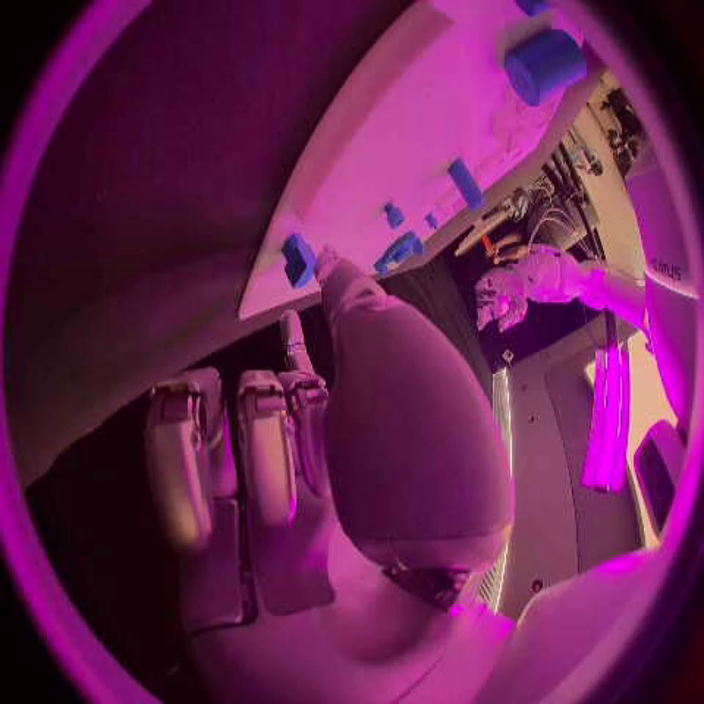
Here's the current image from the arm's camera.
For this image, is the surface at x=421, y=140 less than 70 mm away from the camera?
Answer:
nope
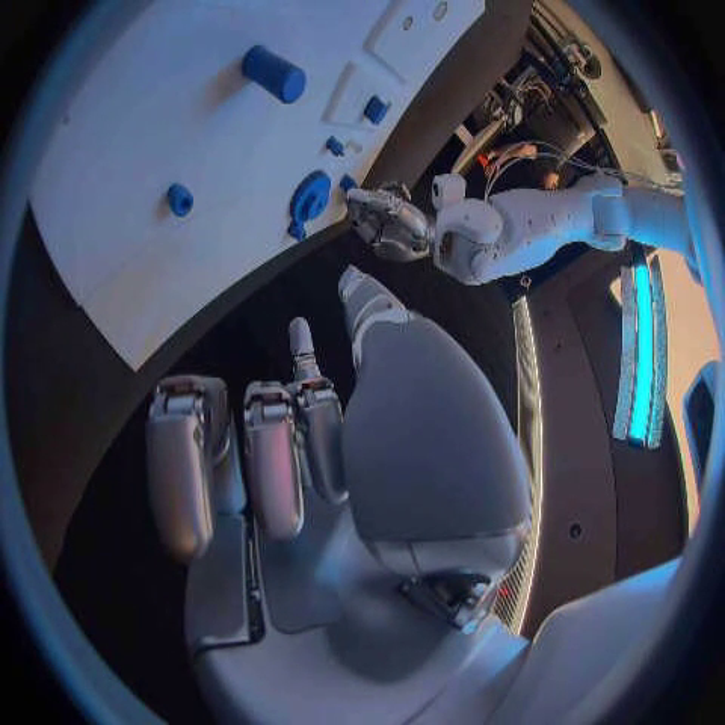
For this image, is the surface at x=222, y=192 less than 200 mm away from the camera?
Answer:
yep
